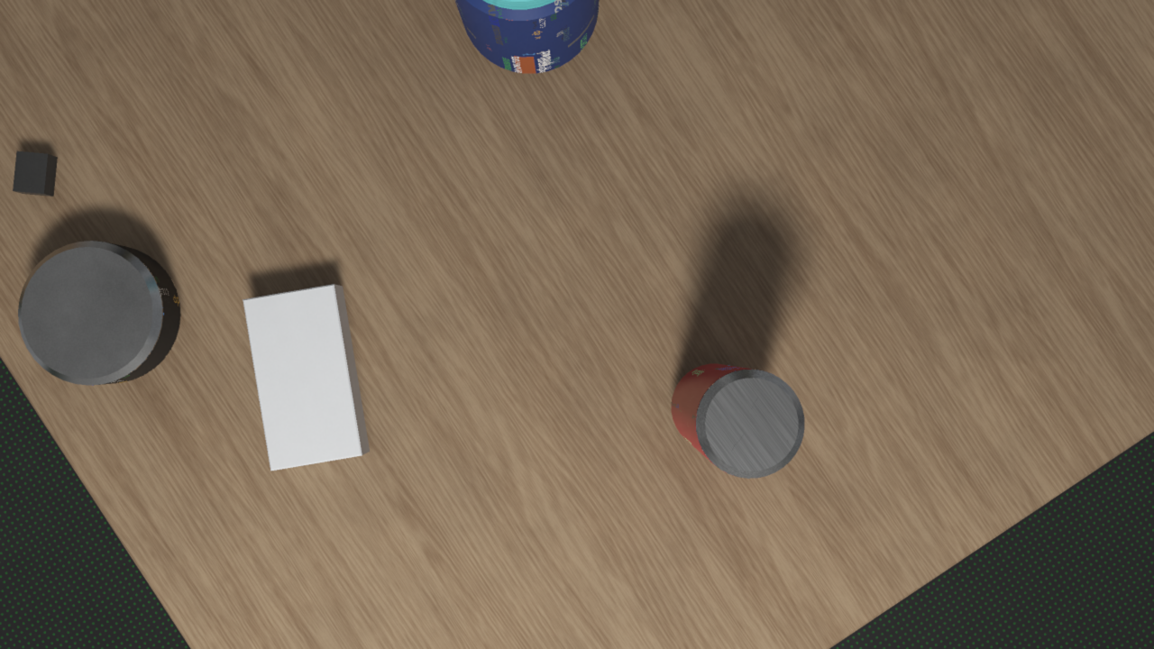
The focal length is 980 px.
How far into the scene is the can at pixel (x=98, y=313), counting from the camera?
0.574 m
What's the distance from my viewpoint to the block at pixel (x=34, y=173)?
0.599 m
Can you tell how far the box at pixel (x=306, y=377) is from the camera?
0.585 m
